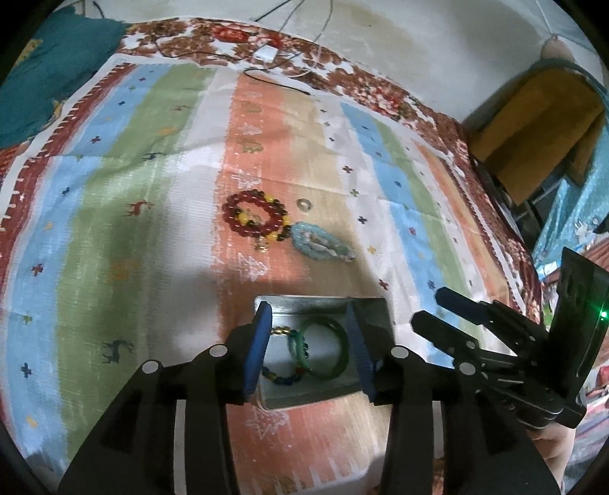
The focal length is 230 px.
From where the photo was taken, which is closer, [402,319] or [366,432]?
[366,432]

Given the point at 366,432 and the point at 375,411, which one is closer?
the point at 366,432

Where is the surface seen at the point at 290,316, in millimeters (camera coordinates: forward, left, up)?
(246, 20, -70)

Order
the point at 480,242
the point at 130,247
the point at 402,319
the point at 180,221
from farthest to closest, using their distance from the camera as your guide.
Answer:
the point at 480,242, the point at 402,319, the point at 180,221, the point at 130,247

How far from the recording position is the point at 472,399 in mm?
48

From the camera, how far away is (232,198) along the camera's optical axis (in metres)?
0.290

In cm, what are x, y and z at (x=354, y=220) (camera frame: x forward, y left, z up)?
(37.1, -7.5, 5.0)

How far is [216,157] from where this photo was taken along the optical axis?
0.299m

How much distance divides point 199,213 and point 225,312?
0.404 feet

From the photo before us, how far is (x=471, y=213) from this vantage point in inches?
28.25

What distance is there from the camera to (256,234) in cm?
28.0

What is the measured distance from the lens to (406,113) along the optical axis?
815 mm

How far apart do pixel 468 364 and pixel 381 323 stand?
17.2 cm

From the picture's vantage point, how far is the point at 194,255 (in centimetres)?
23.0

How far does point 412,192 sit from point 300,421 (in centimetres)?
51.6

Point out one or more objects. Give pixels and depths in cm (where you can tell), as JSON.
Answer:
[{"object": "brown box", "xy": [533, 126]}, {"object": "green bangle", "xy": [329, 348]}, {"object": "striped cloth", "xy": [152, 228], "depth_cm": 21.9}, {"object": "pale blue bead bracelet", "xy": [319, 241]}, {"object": "teal cushion", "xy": [50, 76]}, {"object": "small metal tin", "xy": [327, 396]}]

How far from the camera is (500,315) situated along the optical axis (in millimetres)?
145

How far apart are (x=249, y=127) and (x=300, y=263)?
0.274 metres
